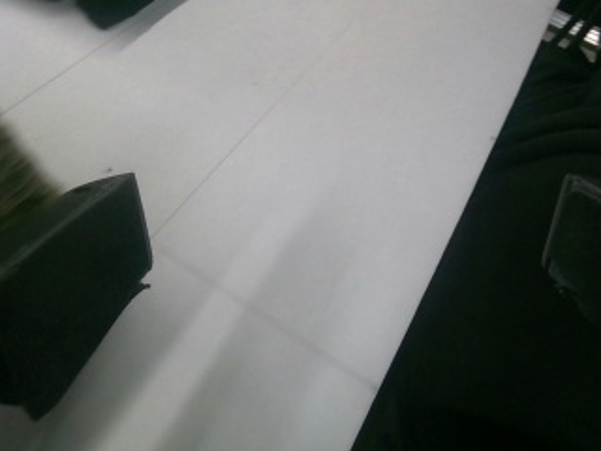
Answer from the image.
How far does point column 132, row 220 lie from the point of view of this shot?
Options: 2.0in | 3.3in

3.3in

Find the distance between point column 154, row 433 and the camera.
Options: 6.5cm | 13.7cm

13.7cm

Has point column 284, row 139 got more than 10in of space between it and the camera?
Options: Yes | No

No

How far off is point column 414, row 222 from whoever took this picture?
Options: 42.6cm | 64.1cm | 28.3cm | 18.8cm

18.8cm

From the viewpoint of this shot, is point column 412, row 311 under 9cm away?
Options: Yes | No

No

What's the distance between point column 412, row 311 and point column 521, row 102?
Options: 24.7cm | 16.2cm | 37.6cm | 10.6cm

16.2cm

